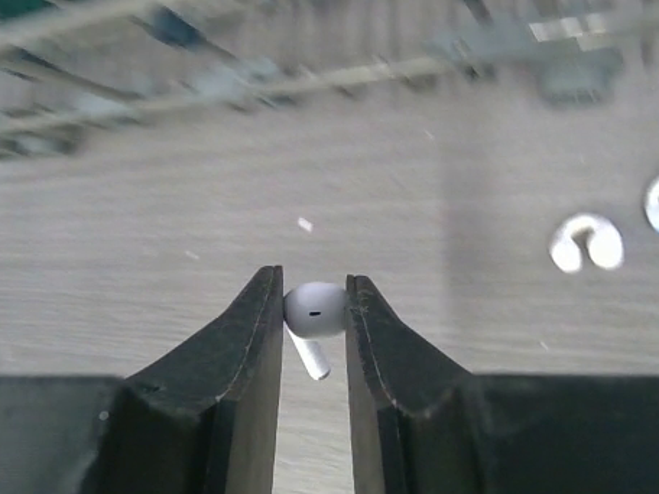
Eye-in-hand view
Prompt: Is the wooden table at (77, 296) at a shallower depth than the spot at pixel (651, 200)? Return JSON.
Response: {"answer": false}

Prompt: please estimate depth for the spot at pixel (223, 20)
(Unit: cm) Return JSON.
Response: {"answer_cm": 32.5}

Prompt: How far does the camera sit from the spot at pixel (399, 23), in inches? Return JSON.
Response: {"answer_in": 11.0}

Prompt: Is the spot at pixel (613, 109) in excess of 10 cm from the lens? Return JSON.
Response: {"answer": true}

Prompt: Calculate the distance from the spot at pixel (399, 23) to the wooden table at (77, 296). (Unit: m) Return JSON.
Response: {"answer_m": 0.277}

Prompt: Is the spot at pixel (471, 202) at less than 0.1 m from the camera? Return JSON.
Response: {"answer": false}

